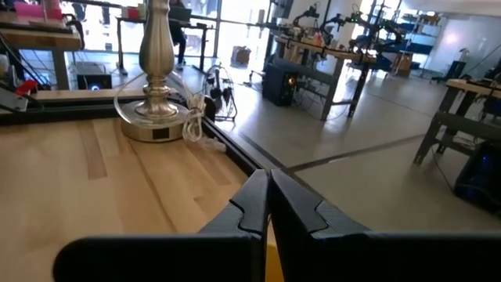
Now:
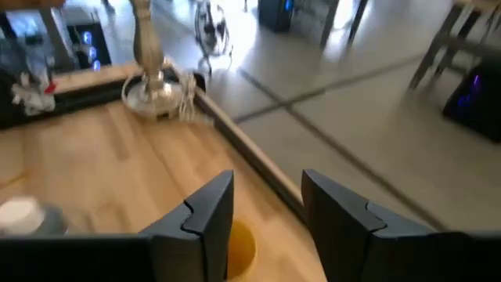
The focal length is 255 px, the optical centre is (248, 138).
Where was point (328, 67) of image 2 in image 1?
[329, 139]
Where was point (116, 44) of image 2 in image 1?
hidden
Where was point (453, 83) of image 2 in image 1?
[460, 162]
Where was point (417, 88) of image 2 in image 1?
[422, 165]
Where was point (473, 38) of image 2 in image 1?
[471, 118]
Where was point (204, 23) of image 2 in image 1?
[212, 86]
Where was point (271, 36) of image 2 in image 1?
[273, 107]
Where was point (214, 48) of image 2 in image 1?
[218, 110]
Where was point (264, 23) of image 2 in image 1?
[268, 95]
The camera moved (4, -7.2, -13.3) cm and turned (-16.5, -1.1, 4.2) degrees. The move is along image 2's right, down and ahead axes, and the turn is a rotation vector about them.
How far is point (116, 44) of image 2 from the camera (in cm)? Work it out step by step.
Match in image 1: hidden, so can't triangulate
Estimated depth: about 264.7 cm
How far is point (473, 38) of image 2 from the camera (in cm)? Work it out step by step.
Match in image 1: (471, 118)
Lens distortion: small
With the camera's turn undone = (471, 118) rotated by (16.5, 1.1, -4.2) degrees = (493, 20)
Shift in x = 493 - 473 = 20 px
Pixels from centre = 493 - 248 = 245 px
Depth = (focal length * move right - pixels from centre * move ahead) / shift = (255 * 4 - 245 * (-13.3)) / 20 = (1020 - (-3258.5)) / 20 = 4278.5 / 20 = 213.9 cm
